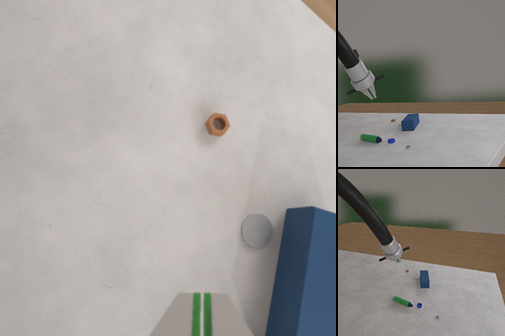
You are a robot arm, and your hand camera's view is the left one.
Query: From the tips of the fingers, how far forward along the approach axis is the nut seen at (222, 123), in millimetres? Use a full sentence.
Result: The nut seen at (222, 123) lies ahead of the gripper tips, along the gripper axis, by 136 millimetres.
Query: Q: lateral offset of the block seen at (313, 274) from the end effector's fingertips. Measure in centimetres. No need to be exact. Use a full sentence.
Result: The left/right displacement of the block seen at (313, 274) relative to the tool tip is 6 centimetres right.
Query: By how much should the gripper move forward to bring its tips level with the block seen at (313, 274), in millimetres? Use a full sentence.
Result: Depth-wise, along the approach, the block seen at (313, 274) lies in front of the fingers by 85 millimetres.
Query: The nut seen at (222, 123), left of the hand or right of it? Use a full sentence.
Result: Aligning the TCP with the nut seen at (222, 123) requires a shift to the right.
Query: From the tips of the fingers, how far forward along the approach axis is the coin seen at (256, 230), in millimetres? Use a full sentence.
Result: The approach-axis offset between the TCP and the coin seen at (256, 230) is 113 millimetres.
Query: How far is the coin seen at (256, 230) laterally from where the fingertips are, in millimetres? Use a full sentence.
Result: The off-center distance of the coin seen at (256, 230) from the gripper centerline is 33 millimetres right.
